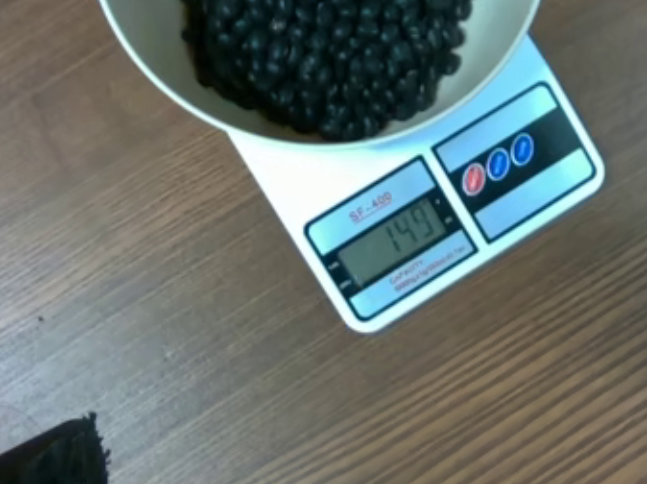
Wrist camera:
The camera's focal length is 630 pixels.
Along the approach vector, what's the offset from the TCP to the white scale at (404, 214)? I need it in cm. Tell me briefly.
About 20.7cm along the axis.

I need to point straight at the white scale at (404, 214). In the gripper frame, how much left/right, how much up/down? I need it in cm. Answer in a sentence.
It's 0.2cm left and 5.1cm down in the gripper's frame.

